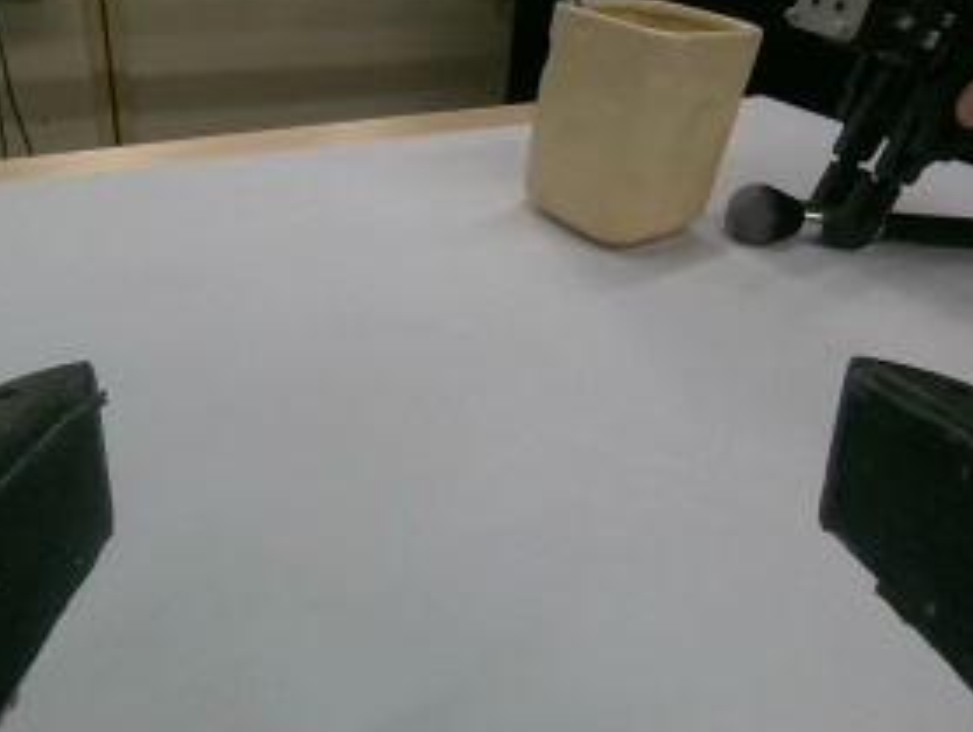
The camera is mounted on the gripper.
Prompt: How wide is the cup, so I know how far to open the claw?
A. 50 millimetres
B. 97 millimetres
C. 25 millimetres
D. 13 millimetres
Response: B

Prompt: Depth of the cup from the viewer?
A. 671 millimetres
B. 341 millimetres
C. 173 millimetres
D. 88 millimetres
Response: B

